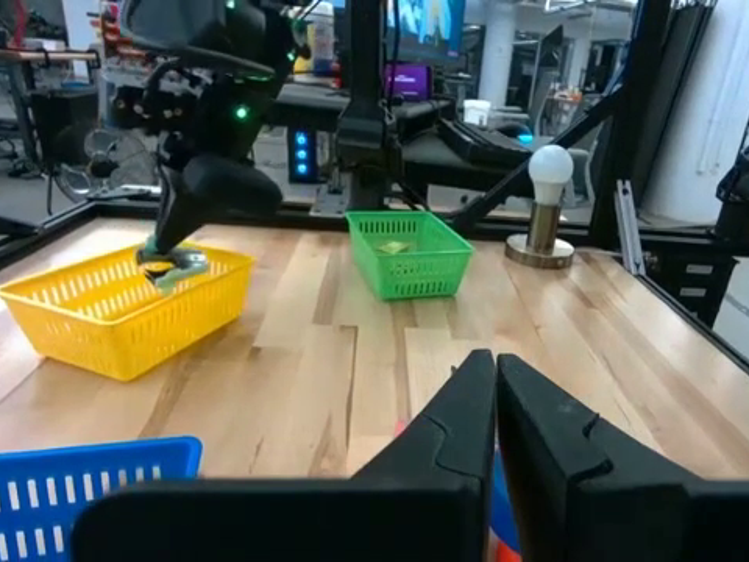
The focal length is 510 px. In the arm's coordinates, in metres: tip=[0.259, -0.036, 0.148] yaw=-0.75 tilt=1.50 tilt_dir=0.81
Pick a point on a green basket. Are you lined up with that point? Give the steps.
Green basket: at (422, 272)
Where the gripper would land if it went straight down: below the image
Offset right in the image ≈ -0.025 m
Offset up in the image ≈ 0.414 m
Image right, in the arm's axes = (cos(yaw), sin(yaw)) = (cos(-0.75), sin(-0.75)) = (0.732, -0.682)
Image up, in the arm's axes = (-sin(yaw), cos(yaw)) = (0.682, 0.732)
Move = offset right × image right + offset up × image up = -0.025 × (0.732, -0.682) + 0.414 × (0.682, 0.732) = (0.264, 0.320) m
Goal = tip + move = (0.259, -0.036) + (0.264, 0.320) = (0.523, 0.284) m
Distance to move = √(0.264² + 0.320²) = 0.415 m
Lined up (within 0.02 m)? 0.415 ≥ 0.02, so no
